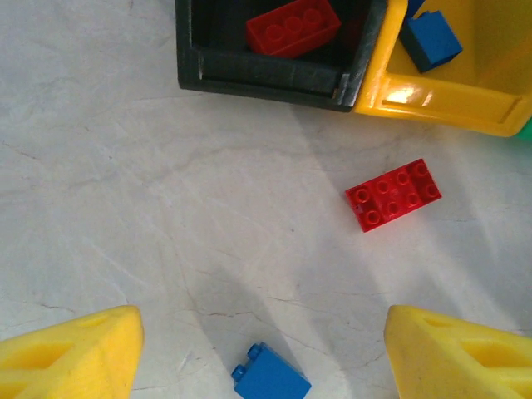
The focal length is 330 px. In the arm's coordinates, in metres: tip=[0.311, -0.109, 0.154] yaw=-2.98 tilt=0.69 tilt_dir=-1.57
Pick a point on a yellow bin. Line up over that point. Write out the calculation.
Yellow bin: pixel (479, 91)
Going straight down, the gripper lands at: (237, 295)
Error right in the picture ≈ 0.156 m
Error up in the picture ≈ 0.132 m
Picture right, in the arm's axes = (cos(yaw), sin(yaw)) = (cos(-2.98), sin(-2.98)) = (-0.987, -0.161)
Picture up, in the arm's axes = (-sin(yaw), cos(yaw)) = (0.161, -0.987)
Move = error right * picture right + error up * picture up = 0.156 * (-0.987, -0.161) + 0.132 * (0.161, -0.987) = (-0.133, -0.155) m
Target = tip + move = (0.311, -0.109) + (-0.133, -0.155) = (0.178, -0.264) m
Length of the move = sqrt((-0.133)^2 + (-0.155)^2) = 0.204 m
Lined up before moving (within 0.02 m)? 0.204 >= 0.02, so no
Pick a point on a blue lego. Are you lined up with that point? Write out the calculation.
Blue lego: pixel (431, 43)
Going straight down, the gripper lands at: (237, 295)
Error right in the picture ≈ 0.146 m
Error up in the picture ≈ 0.187 m
Picture right, in the arm's axes = (cos(yaw), sin(yaw)) = (cos(-2.98), sin(-2.98)) = (-0.987, -0.161)
Picture up, in the arm's axes = (-sin(yaw), cos(yaw)) = (0.161, -0.987)
Move = error right * picture right + error up * picture up = 0.146 * (-0.987, -0.161) + 0.187 * (0.161, -0.987) = (-0.114, -0.208) m
Target = tip + move = (0.311, -0.109) + (-0.114, -0.208) = (0.197, -0.317) m
Length of the move = sqrt((-0.114)^2 + (-0.208)^2) = 0.237 m
Lined up (within 0.02 m)? 0.237 >= 0.02, so no
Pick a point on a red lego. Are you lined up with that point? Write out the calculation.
Red lego: pixel (391, 195)
Going straight down, the gripper lands at: (237, 295)
Error right in the picture ≈ 0.104 m
Error up in the picture ≈ 0.066 m
Picture right, in the arm's axes = (cos(yaw), sin(yaw)) = (cos(-2.98), sin(-2.98)) = (-0.987, -0.161)
Picture up, in the arm's axes = (-sin(yaw), cos(yaw)) = (0.161, -0.987)
Move = error right * picture right + error up * picture up = 0.104 * (-0.987, -0.161) + 0.066 * (0.161, -0.987) = (-0.092, -0.082) m
Target = tip + move = (0.311, -0.109) + (-0.092, -0.082) = (0.219, -0.191) m
Length of the move = sqrt((-0.092)^2 + (-0.082)^2) = 0.123 m
Lined up (within 0.02 m)? 0.123 >= 0.02, so no
